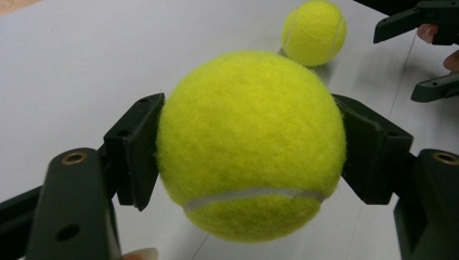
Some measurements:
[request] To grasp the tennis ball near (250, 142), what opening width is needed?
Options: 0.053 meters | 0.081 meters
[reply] 0.053 meters
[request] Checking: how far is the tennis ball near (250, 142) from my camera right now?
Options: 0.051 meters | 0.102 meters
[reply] 0.051 meters
